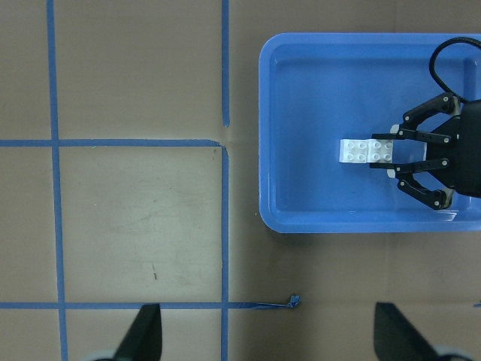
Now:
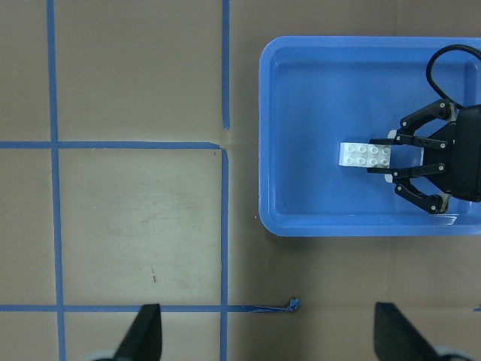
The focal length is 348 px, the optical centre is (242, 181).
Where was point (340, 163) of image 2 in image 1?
[340, 160]
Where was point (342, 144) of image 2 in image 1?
[342, 141]
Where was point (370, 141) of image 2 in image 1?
[372, 135]
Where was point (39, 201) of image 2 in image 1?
[40, 199]
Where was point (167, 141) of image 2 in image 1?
[167, 138]
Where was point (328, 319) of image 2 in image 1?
[328, 315]
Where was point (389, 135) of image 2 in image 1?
[392, 130]
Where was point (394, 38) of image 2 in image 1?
[394, 34]
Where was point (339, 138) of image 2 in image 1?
[339, 135]
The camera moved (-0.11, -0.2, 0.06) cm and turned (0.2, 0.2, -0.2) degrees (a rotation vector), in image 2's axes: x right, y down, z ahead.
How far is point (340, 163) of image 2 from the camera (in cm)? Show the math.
In image 1: (340, 160)
Lens distortion: small
With the camera's turn undone = (340, 160) rotated by (-0.2, -0.2, 0.2) degrees = (339, 162)
Shift in x = 339 - 340 = -1 px, too small to triangulate
Depth ~ 48.7 cm
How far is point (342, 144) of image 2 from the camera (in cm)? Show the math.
In image 1: (342, 141)
Lens distortion: small
With the camera's turn undone = (342, 141) rotated by (-0.2, -0.2, 0.2) degrees = (341, 143)
Shift in x = 341 - 342 = -1 px, too small to triangulate
Depth ~ 48.2 cm
